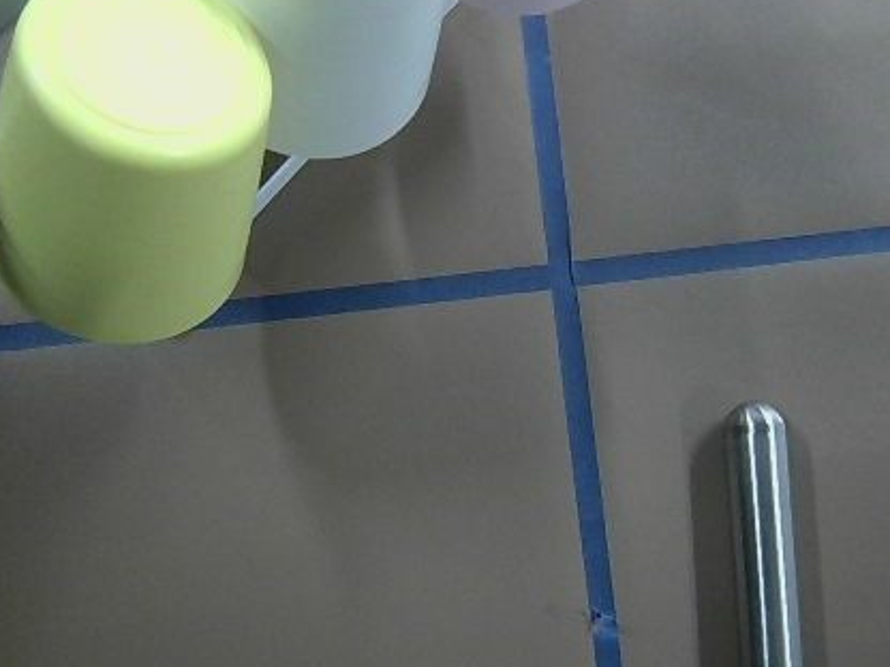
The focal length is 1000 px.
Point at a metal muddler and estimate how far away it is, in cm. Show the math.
Pixel: (756, 430)
Edge pixels: (743, 652), (801, 648)
Apparent size = sqrt((801 - 743)**2 + (652 - 648)**2) = 58 px
True size ~ 2.1 cm
Depth = focal length * true size / apparent size = 1000 * 2.1 / 58 = 36.2 cm
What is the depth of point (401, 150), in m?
0.38
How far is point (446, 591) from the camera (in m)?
0.38
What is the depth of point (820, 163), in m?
0.39
